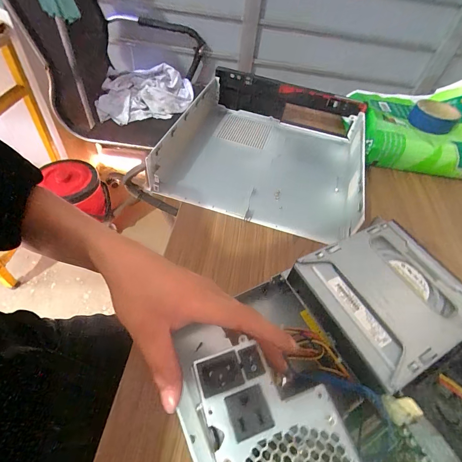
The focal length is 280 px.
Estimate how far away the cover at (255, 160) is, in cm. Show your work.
Opposite edges: (145, 158), (365, 212)
Real size ≈ 43.4 cm
Size in the image = √((365 − 145)² + (212 − 158)²) = 227 px
Depth = focal length × real size / size in the image = 280 × 43.4 / 227 = 53.5 cm
